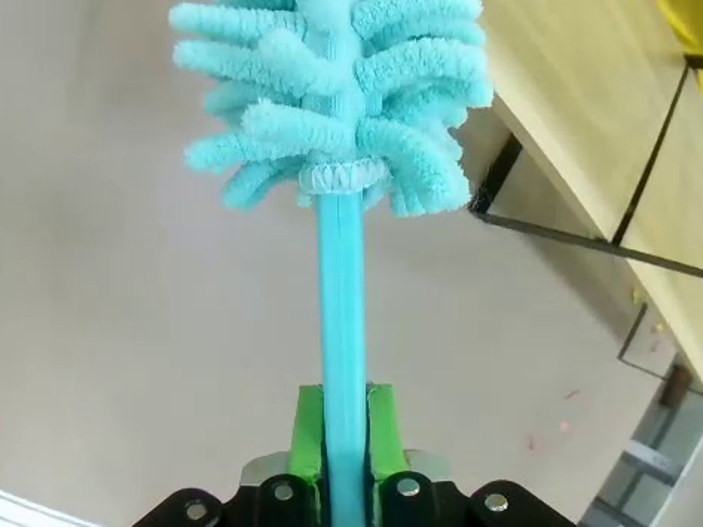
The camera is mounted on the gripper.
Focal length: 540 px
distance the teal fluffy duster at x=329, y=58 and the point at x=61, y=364 33.9 centimeters
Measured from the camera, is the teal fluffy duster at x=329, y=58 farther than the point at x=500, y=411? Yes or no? No
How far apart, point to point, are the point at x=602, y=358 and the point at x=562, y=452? 15.0 centimeters
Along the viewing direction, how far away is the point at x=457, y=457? 59.3 centimeters
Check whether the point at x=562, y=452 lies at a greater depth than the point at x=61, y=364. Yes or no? Yes
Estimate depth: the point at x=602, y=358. 70.6 centimeters
